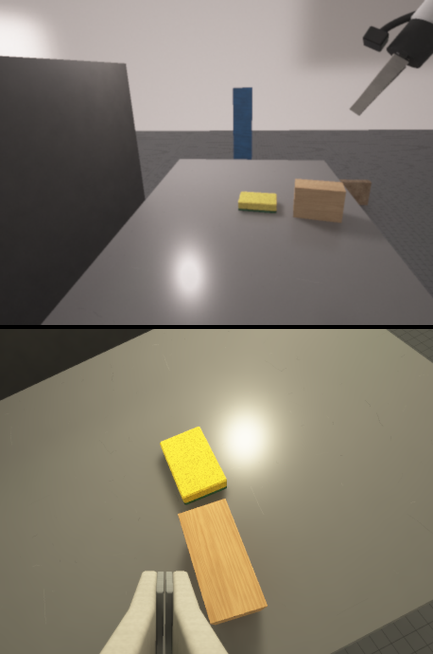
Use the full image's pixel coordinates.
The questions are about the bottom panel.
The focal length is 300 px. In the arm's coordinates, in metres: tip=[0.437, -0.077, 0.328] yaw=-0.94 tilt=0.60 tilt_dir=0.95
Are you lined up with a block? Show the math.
Block: pixel (221, 563)
Going straight down, the gripper lands at: (210, 619)
Gap right in the image: about 0.019 m
Gap up in the image: about 0.046 m
Image right, in the arm's axes = (cos(yaw), sin(yaw)) = (cos(-0.94), sin(-0.94)) = (0.590, -0.808)
Image up, in the arm's axes = (-sin(yaw), cos(yaw)) = (0.808, 0.590)
Move = gap right * image right + gap up * image up = 0.019 * (0.590, -0.808) + 0.046 * (0.808, 0.590) = (0.048, 0.012) m
New position = tip + move = (0.437, -0.077) + (0.048, 0.012) = (0.485, -0.065) m
Length of the move = sqrt(0.048^2 + 0.012^2) = 0.049 m
Lined up (within 0.02 m)? 0.049 >= 0.02, so no
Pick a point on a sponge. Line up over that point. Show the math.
Sponge: pixel (193, 465)
Going straight down, the gripper lands at: (210, 619)
Gap right in the image: about -0.011 m
Gap up in the image: about 0.188 m
Image right, in the arm's axes = (cos(yaw), sin(yaw)) = (cos(-0.94), sin(-0.94)) = (0.590, -0.808)
Image up, in the arm's axes = (-sin(yaw), cos(yaw)) = (0.808, 0.590)
Move = gap right * image right + gap up * image up = -0.011 * (0.590, -0.808) + 0.188 * (0.808, 0.590) = (0.145, 0.120) m
New position = tip + move = (0.437, -0.077) + (0.145, 0.120) = (0.582, 0.043) m
Length of the move = sqrt(0.145^2 + 0.120^2) = 0.188 m
Lined up to begin with (within 0.02 m)? 0.188 >= 0.02, so no
